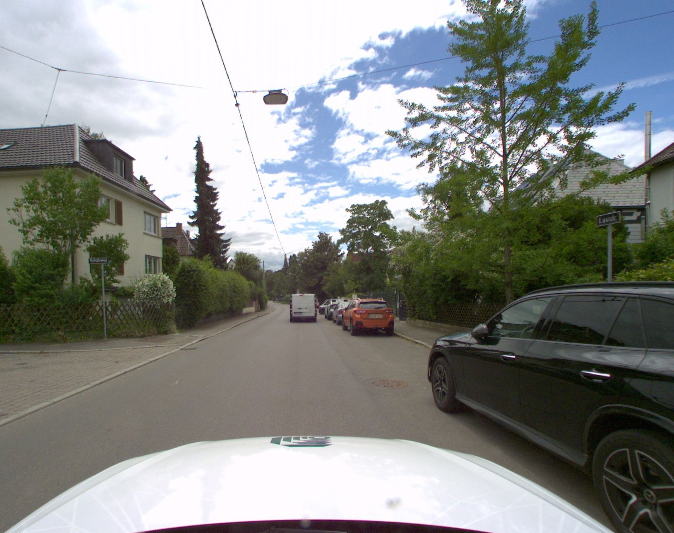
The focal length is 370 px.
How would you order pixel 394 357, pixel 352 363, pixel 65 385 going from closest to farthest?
pixel 65 385 → pixel 352 363 → pixel 394 357

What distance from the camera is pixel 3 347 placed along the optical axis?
33.9ft

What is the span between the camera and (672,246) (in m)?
8.12

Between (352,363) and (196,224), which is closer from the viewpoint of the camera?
(352,363)

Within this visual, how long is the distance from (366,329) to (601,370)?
1341cm

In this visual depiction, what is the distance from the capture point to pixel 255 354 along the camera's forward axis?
33.0 ft

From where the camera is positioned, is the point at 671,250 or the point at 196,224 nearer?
the point at 671,250

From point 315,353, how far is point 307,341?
305 cm

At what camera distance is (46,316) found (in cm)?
1180

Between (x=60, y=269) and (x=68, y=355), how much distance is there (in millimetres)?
4116

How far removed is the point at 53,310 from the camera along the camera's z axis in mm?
11694

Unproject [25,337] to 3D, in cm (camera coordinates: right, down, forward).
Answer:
(-1068, 237, 1125)

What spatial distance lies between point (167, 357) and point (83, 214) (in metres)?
6.77

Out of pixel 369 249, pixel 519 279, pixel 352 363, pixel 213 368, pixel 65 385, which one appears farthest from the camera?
pixel 369 249

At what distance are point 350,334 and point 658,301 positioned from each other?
13616mm

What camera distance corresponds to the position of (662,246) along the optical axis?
8.25 metres

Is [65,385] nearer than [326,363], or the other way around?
[65,385]

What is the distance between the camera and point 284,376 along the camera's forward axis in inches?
279

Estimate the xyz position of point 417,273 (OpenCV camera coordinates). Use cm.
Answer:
(351, 37, 1697)

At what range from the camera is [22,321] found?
37.5 ft

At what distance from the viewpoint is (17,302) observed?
12.4 meters

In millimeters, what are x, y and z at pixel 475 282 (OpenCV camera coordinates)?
(4640, 577, 13159)

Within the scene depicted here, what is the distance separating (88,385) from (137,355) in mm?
3702
